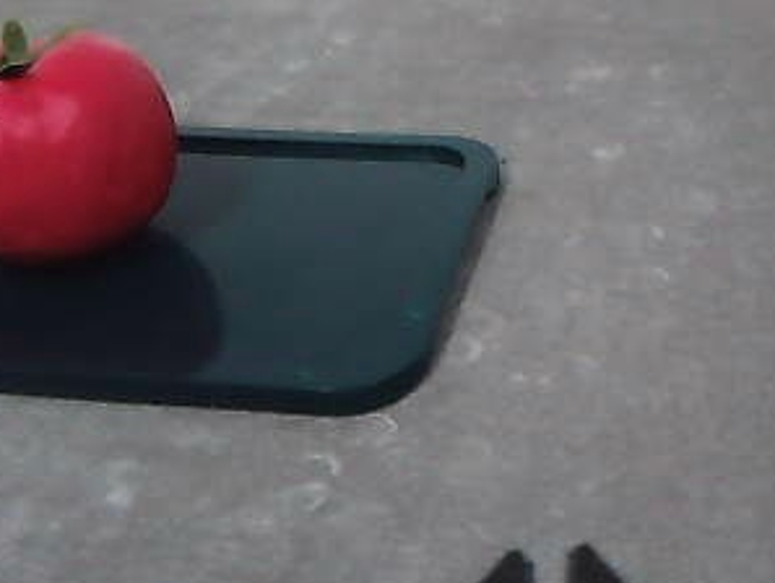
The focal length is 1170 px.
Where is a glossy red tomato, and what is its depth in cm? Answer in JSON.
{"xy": [35, 147], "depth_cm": 35.3}
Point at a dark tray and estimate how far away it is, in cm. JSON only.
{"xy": [295, 282], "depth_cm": 38.0}
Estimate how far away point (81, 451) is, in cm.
32.0
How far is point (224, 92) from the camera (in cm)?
51.8
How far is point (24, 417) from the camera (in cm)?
33.3
